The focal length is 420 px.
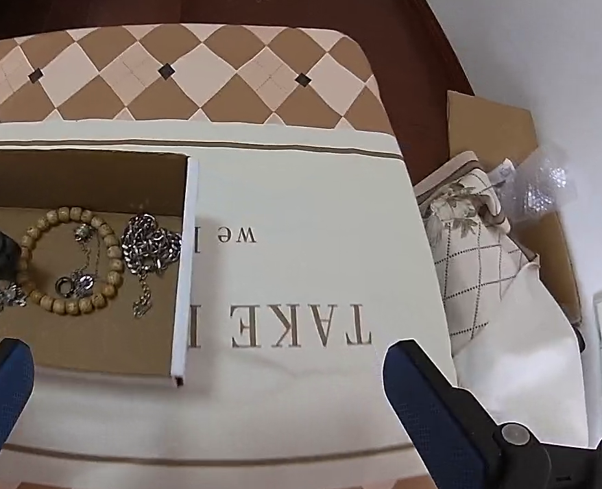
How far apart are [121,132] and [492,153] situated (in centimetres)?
66.4

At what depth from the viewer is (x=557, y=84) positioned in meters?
0.710

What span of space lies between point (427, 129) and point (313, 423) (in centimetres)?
91.5

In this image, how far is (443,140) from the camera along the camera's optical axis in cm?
101.9

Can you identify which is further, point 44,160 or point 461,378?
point 461,378

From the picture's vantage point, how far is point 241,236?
29.1cm

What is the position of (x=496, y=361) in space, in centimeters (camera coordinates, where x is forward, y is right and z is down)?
(58.1, 30.5, 17.6)

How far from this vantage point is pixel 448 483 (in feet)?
0.265

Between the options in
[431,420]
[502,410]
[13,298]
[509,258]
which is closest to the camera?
[431,420]

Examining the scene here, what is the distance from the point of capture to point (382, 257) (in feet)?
1.028

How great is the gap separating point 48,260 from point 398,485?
0.935 feet

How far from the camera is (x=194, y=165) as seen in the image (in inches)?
8.79

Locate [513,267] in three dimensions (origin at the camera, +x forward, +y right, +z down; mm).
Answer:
(674, 375, 42)

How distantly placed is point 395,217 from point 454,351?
0.386 metres

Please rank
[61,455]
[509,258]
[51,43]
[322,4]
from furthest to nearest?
[322,4] > [509,258] > [51,43] > [61,455]

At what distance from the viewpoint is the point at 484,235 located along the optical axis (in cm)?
65.9

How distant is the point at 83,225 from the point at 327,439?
0.708ft

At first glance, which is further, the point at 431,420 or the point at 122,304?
the point at 122,304

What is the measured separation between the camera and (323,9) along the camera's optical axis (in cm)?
112.1

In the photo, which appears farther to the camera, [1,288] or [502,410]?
[502,410]

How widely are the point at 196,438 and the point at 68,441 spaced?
8.0 cm

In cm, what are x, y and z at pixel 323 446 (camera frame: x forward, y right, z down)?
(25.1, 2.0, 12.9)

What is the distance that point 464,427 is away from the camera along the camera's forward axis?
8.0 cm
